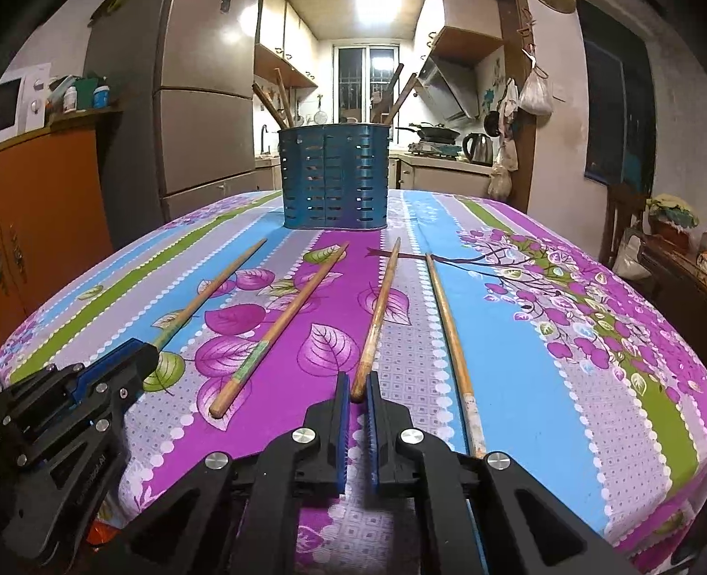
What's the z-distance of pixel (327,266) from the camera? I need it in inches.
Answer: 10.1 in
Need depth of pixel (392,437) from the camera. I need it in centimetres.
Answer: 8.0 cm
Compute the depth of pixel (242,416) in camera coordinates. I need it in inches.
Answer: 4.5 in
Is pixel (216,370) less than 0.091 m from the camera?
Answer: no
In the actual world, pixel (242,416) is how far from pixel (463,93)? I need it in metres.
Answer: 2.360 m
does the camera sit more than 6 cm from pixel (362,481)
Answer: yes
